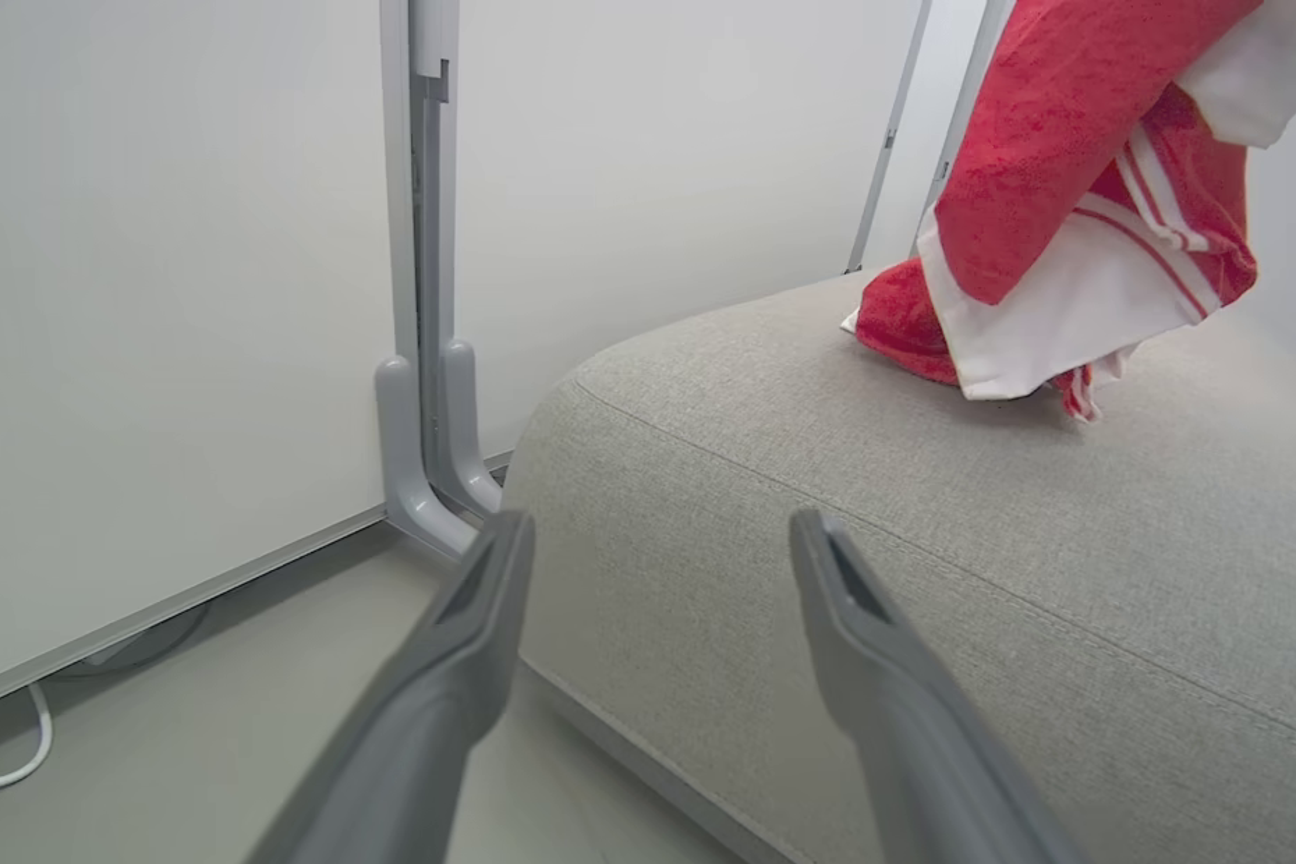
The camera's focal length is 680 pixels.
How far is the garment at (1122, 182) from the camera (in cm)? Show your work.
Actual size ≈ 15.3 cm
Edge pixels: (975, 104), (1249, 249)
Apparent size = √((1249 − 975)² + (249 − 104)²) = 310 px
Distance from the camera = focal length × actual size / apparent size = 680 × 15.3 / 310 = 33.6 cm
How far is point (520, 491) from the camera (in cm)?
48.4
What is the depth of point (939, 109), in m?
1.309
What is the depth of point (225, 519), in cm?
58.3
